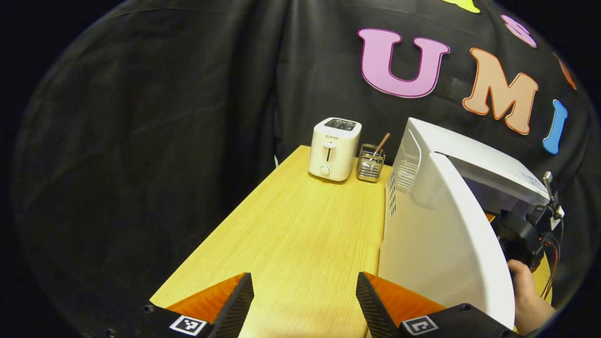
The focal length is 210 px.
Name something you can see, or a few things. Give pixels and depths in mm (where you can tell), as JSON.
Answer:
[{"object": "holder", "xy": [370, 163], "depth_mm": 609}, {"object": "door", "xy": [497, 274]}, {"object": "toaster", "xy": [334, 148], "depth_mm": 535}]

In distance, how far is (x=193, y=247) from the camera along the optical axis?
1.623 feet

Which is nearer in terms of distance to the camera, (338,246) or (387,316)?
(387,316)

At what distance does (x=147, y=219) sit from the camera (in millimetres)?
353

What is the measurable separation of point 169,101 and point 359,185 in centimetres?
56.7

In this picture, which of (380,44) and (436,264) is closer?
(436,264)

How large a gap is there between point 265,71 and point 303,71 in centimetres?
14.8

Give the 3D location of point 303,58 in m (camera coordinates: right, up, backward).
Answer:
(0.007, 0.500, -0.685)

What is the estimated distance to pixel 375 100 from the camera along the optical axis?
2.224 ft

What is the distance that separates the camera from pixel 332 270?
30.8cm

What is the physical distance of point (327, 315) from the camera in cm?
22.3

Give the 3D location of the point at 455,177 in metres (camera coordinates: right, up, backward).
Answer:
(0.185, -0.005, -0.189)

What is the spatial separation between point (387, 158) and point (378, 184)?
206 millimetres

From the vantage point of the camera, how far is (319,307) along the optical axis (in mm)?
237

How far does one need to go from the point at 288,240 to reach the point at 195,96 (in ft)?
1.423

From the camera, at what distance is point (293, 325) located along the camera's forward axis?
20.4cm

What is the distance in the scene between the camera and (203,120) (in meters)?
0.460

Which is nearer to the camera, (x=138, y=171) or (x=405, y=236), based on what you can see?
(x=405, y=236)
